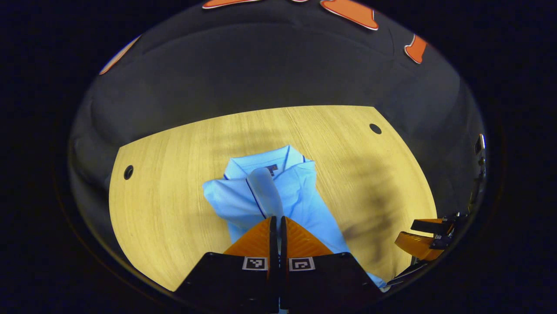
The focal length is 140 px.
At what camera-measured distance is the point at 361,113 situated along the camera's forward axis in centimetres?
44.0

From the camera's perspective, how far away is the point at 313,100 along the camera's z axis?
40.1 cm

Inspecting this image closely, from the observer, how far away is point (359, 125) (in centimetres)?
39.9

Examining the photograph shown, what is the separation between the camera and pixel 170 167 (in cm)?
27.8

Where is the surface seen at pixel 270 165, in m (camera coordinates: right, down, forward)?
(-0.019, 0.012, 0.292)

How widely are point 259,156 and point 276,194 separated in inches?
5.71

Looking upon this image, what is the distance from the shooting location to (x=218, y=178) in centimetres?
27.4

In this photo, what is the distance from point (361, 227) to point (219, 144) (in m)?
0.397

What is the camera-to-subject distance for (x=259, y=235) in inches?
4.12

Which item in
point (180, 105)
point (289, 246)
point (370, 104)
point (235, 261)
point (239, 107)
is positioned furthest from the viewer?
point (370, 104)

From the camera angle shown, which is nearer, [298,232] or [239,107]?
[298,232]

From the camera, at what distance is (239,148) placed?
0.323m

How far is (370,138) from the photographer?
0.369 m

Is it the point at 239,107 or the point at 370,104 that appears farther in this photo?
the point at 370,104

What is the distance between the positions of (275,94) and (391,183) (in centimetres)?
42.5

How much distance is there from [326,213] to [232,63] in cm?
40.8

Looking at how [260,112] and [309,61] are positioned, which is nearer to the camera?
[309,61]

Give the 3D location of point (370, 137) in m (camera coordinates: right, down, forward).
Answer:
(0.292, -0.083, 0.372)

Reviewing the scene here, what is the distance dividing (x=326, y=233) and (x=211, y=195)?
0.230 metres

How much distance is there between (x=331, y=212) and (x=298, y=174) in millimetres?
111

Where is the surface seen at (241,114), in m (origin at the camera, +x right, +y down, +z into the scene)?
(-0.113, -0.157, 0.387)

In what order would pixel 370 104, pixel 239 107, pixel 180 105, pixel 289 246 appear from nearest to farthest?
pixel 289 246, pixel 180 105, pixel 239 107, pixel 370 104

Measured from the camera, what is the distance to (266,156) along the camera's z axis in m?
0.302
